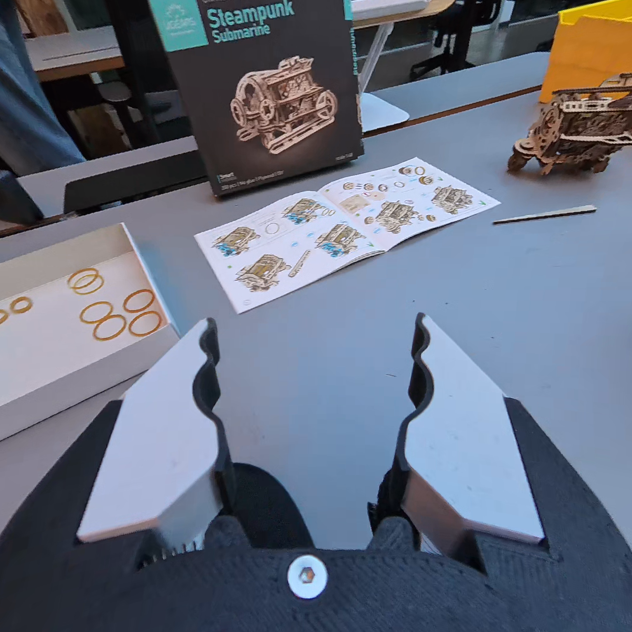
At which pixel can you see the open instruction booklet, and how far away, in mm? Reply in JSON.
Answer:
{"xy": [345, 224], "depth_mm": 357}

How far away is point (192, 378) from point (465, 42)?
2.834 m

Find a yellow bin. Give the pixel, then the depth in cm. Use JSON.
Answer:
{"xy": [628, 57], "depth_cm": 44.0}

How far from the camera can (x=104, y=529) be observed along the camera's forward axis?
5.7 cm

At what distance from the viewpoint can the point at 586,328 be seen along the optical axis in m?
0.248

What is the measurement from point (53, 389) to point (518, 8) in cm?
625.5

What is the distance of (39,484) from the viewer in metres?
0.065

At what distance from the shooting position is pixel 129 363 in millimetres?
237

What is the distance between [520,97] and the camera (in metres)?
0.581

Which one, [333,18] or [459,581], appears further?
[333,18]

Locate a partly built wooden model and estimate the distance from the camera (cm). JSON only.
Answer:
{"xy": [581, 125], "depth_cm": 35.7}

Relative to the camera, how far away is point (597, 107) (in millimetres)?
347

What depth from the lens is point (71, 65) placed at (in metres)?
1.265

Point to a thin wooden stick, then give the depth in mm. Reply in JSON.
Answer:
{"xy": [544, 214], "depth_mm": 346}

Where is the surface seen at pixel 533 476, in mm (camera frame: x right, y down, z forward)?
(45, 34, 65)

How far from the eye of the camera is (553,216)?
0.348 m

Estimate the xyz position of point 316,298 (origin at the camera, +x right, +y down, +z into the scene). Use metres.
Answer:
(0.000, -0.012, 0.293)

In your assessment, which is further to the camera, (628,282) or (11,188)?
(11,188)

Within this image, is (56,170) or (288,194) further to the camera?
(56,170)

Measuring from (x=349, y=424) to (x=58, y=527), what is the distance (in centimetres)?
17.0

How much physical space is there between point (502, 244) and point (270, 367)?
0.249 metres
